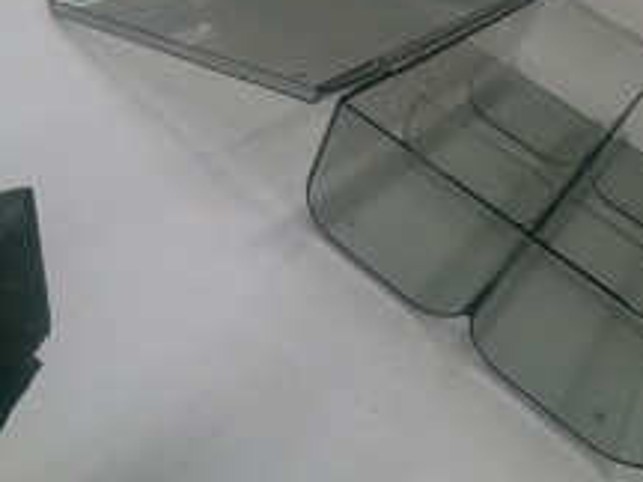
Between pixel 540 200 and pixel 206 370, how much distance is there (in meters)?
0.15

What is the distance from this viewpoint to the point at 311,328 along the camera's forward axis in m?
0.18

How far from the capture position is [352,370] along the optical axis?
0.17 meters

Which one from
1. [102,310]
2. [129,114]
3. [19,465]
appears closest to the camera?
[19,465]

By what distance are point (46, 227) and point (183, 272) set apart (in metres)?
0.04

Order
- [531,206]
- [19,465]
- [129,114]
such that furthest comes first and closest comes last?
1. [531,206]
2. [129,114]
3. [19,465]

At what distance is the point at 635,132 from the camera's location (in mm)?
303

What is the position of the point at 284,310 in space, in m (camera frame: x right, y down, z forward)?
(-0.010, 0.019, 0.177)

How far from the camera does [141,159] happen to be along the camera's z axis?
0.20 meters

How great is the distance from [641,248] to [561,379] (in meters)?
0.10

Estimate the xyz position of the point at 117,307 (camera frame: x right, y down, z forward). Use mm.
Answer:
(-51, 17, 159)

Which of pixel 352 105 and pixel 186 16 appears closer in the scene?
pixel 352 105

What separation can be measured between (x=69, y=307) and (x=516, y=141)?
0.20 m

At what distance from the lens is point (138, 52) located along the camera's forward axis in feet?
0.77

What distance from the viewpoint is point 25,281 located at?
0.249ft

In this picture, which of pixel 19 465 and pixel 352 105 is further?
pixel 352 105

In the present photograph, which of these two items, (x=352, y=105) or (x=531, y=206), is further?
(x=531, y=206)

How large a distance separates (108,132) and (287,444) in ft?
0.37

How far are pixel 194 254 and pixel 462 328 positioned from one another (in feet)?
0.27

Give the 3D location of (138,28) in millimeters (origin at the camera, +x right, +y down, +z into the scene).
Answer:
(-70, -81, 239)

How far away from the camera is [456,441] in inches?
6.56

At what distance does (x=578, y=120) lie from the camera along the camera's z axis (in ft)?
1.01

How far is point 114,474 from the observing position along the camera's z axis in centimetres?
13.3
